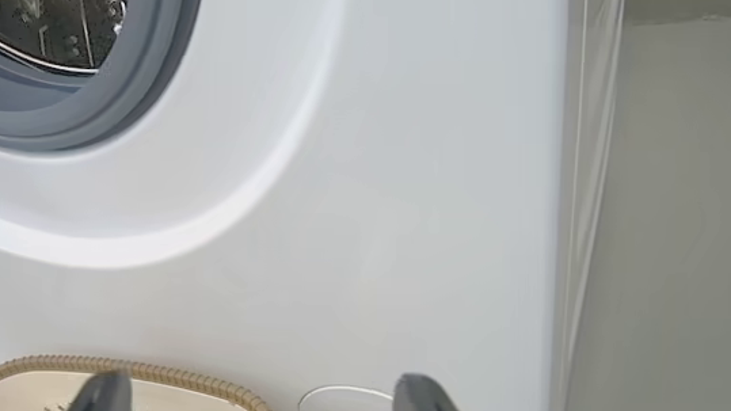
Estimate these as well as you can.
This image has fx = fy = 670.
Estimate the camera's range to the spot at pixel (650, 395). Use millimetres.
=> Roughly 521 millimetres.
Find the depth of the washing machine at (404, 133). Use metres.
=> Roughly 0.28 metres.
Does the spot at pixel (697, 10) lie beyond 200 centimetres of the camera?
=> No.
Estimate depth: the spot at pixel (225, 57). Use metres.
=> Roughly 0.31 metres.
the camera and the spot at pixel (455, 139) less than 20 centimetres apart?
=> No.
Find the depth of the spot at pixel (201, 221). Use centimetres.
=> Roughly 37 centimetres.
